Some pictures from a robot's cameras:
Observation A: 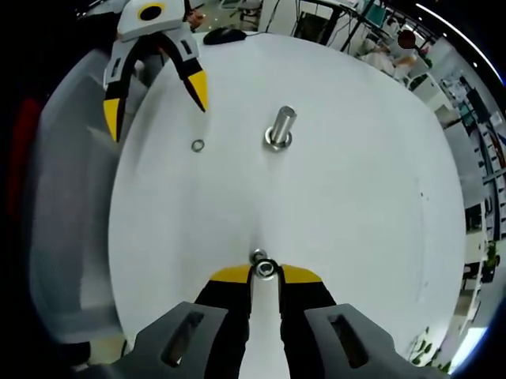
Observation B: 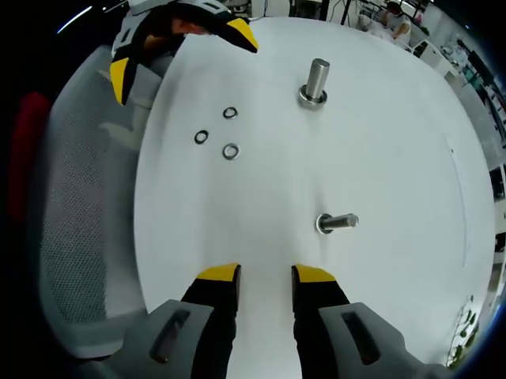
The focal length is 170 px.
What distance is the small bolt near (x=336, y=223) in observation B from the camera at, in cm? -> That's 11.7 cm.
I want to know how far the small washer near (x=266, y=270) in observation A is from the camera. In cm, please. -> It's about 12.5 cm away.
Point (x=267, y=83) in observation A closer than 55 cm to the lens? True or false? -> True
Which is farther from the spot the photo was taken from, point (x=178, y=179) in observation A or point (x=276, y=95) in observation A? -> Point (x=276, y=95) in observation A.
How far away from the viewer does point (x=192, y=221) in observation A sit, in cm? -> Its depth is about 18.1 cm.
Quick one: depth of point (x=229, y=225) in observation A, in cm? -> I'd estimate 18.5 cm.
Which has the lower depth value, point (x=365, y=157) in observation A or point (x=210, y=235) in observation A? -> point (x=210, y=235) in observation A
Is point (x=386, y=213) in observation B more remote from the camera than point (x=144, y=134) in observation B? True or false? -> False
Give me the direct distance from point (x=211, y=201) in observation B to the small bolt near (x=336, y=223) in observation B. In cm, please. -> I get 11.6 cm.
